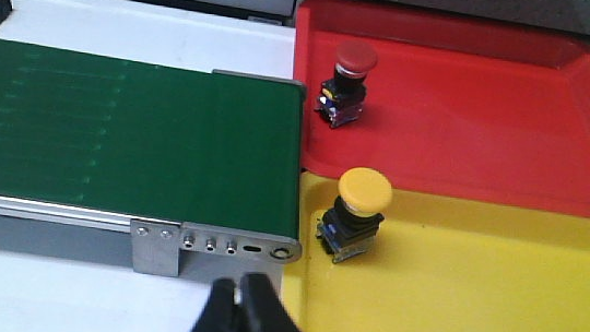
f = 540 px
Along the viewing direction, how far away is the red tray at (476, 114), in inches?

21.5 inches.

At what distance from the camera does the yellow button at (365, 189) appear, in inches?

14.7 inches.

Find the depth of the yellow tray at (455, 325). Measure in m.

0.397 meters.

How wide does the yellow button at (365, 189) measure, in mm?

36 millimeters.

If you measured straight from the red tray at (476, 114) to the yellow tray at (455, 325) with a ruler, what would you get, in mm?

241 millimeters.

